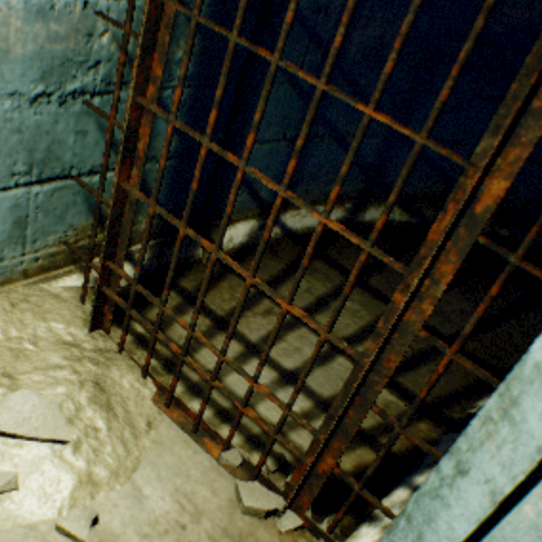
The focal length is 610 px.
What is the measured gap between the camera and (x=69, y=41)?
6.81 feet

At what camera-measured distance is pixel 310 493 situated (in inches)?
79.8

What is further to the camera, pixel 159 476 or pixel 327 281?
pixel 327 281

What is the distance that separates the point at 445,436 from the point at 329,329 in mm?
1241

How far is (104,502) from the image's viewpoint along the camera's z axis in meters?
1.93

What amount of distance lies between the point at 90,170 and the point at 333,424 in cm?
140

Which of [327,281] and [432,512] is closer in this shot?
[432,512]

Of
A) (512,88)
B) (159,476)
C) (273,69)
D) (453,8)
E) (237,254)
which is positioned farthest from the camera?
(453,8)

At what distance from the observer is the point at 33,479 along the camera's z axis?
6.06 feet

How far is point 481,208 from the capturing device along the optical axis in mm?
1477

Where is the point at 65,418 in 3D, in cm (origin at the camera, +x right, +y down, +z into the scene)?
(-71, 52, 201)

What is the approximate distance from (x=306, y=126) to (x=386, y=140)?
2602 millimetres

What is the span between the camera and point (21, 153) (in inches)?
84.5

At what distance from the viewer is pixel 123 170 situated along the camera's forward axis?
6.96ft

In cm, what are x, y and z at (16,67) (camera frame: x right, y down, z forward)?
(-81, -63, 197)

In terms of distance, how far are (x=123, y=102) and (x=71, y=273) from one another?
30.3 inches

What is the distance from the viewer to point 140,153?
2113 mm

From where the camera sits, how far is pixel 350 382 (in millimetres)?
1834

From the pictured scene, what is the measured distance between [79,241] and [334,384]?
1.33 m

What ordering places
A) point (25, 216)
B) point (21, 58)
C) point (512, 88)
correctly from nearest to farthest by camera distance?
point (512, 88) < point (21, 58) < point (25, 216)

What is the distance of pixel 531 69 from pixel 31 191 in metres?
1.69

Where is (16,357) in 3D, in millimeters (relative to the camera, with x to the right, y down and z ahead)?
(-961, 333, 2203)

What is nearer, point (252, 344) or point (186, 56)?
point (186, 56)
